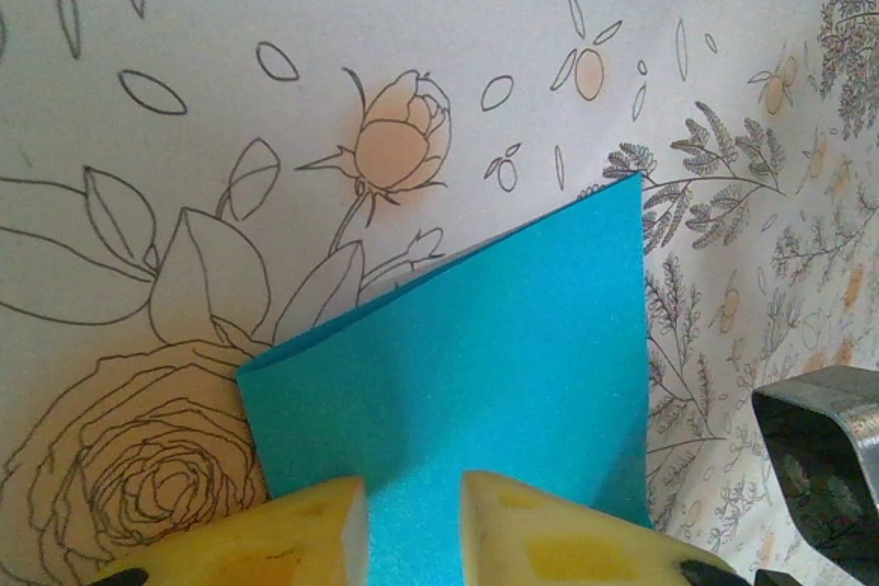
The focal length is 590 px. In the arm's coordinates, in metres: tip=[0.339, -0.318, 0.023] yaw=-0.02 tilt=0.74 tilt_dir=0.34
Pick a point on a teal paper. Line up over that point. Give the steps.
Teal paper: pixel (502, 363)
Where the gripper would land: (391, 489)
Error right in the image: about 0.026 m
Error up in the image: about 0.016 m
Image right, in the arm's axes = (cos(yaw), sin(yaw)) = (cos(-0.02), sin(-0.02)) = (1.000, -0.020)
Image up, in the arm's axes = (-sin(yaw), cos(yaw)) = (0.020, 1.000)
Move = error right * image right + error up * image up = 0.026 * (1.000, -0.020) + 0.016 * (0.020, 1.000) = (0.026, 0.015) m
Target = tip + move = (0.339, -0.318) + (0.026, 0.015) = (0.365, -0.303) m
Distance to move = sqrt(0.026^2 + 0.015^2) = 0.030 m
Lined up already (within 0.02 m)? 0.030 >= 0.02, so no
